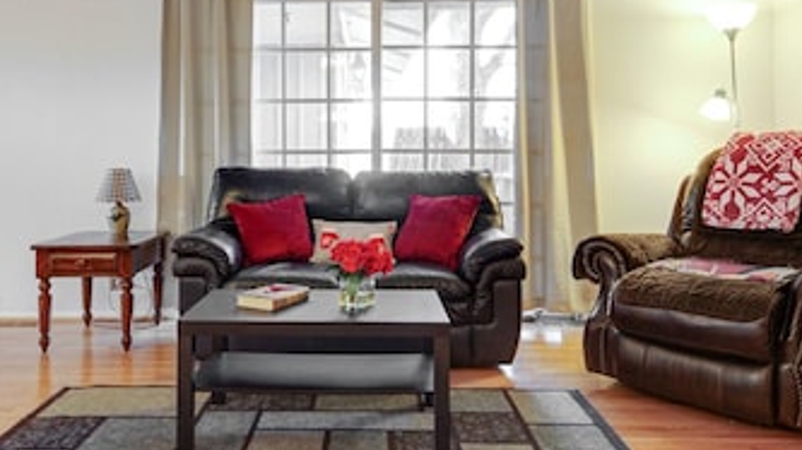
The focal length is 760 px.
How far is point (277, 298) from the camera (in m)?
2.793
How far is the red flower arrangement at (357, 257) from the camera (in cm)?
277.3
